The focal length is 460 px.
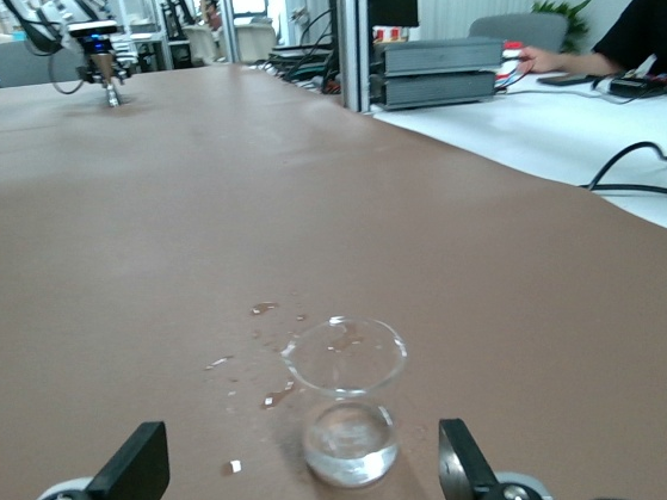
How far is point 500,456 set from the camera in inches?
8.43

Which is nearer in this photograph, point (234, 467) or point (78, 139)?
point (234, 467)

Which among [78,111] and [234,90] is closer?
[78,111]

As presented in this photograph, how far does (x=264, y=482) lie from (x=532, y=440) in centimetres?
13.0

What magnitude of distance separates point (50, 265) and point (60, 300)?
0.069 m

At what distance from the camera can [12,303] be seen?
357 millimetres

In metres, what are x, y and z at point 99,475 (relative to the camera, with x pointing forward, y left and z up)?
(0.114, 0.059, -0.057)

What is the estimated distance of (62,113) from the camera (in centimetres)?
107.6

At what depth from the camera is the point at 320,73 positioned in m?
1.433

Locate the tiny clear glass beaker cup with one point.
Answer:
(345, 402)

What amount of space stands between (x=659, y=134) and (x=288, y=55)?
1228 mm

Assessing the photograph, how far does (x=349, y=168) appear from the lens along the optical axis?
0.601 m

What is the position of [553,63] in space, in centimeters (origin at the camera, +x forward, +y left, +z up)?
(125.7, -60.0, 50.9)

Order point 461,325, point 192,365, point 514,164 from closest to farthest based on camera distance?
point 192,365 → point 461,325 → point 514,164

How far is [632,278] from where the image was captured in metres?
0.340

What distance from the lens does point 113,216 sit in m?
0.503

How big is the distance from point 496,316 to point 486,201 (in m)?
0.206

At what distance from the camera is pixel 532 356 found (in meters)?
0.274
